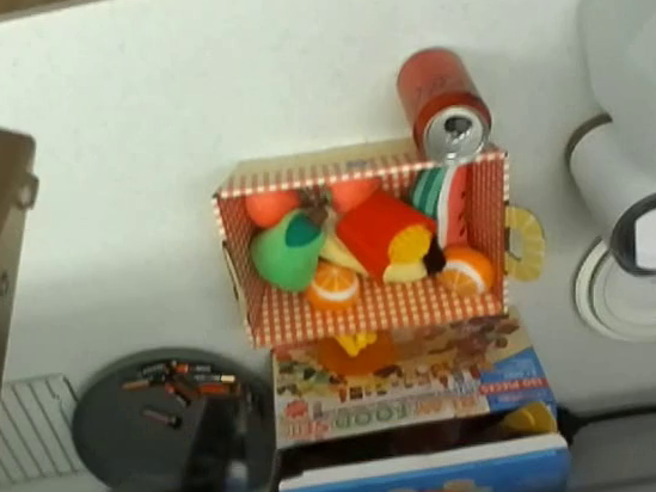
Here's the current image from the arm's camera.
Q: Looking at this photo, what's the depth of the surface at (153, 25) in cm? No need to be exact.
A: 81
Q: depth of the surface at (235, 158)
I need it in cm. No need to be exact.
A: 90
Q: the camera and the surface at (356, 139) more than 50 centimetres apart?
A: Yep
Q: Judging from the image, how far is the surface at (300, 317) from the surface at (235, 158) in cm? No need to be exact.
A: 18
Q: What's the depth of the surface at (300, 317) in this frame in cm? No need to be exact.
A: 93
